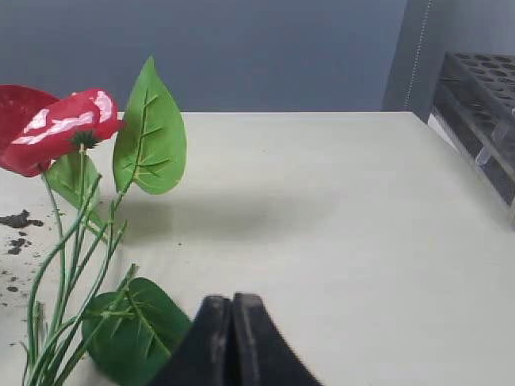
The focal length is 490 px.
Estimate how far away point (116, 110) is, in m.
0.399
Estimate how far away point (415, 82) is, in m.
1.047
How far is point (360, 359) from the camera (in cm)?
34.1
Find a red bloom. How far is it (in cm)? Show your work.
Position in the image: (21, 128)
Edge pixels: (35, 174), (41, 91)
Size in pixels = √((41 − 35)² + (174 − 91)²) = 83 px
Actual size ≈ 7.0 cm
Distance from the camera = focal length × actual size / size in pixels = 490 × 7.0 / 83 = 41.3 cm
